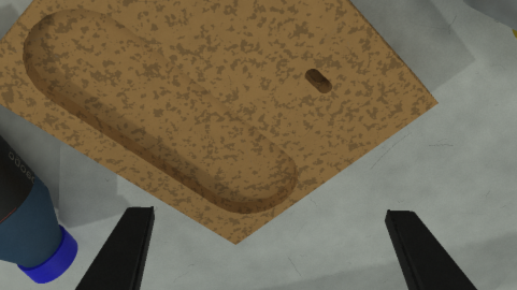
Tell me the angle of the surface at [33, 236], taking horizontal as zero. 49°
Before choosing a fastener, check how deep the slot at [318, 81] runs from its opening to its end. 1 centimetre
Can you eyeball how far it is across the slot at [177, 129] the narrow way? 5 centimetres
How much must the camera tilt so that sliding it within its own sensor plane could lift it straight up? 49°
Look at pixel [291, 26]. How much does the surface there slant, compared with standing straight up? 90°
